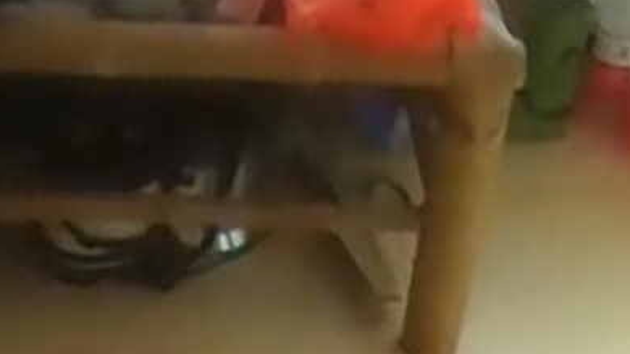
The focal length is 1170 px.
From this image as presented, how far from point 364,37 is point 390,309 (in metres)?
0.461

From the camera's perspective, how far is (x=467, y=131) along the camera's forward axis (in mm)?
1304

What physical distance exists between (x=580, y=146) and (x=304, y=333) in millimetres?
595

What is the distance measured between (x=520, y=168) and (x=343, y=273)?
1.306 feet

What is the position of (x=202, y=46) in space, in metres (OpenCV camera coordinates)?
(-0.108, -0.126, 1.121)

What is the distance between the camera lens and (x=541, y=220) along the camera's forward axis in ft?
5.583

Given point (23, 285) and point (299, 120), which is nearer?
point (23, 285)

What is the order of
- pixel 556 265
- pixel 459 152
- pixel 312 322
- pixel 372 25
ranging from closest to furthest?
pixel 372 25 → pixel 459 152 → pixel 312 322 → pixel 556 265

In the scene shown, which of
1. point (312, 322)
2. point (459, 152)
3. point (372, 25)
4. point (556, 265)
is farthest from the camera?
point (556, 265)

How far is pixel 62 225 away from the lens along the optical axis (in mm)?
1346

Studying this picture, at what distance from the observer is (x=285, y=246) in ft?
4.872

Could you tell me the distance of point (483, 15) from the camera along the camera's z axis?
48.81 inches

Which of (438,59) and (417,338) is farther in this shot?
(417,338)

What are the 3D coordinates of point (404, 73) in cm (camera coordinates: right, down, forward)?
(9.3, -10.8, 122.5)

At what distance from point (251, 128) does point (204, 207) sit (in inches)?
9.36

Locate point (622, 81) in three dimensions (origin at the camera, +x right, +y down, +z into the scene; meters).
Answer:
(0.484, -0.150, 1.869)

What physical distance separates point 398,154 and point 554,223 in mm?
285

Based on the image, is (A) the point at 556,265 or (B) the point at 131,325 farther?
(A) the point at 556,265

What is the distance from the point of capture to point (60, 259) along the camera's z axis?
1391 millimetres

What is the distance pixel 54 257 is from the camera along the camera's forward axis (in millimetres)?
1383

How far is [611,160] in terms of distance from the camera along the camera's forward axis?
1821 millimetres

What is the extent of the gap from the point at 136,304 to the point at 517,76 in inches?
21.07

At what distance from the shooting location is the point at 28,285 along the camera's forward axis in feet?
4.508
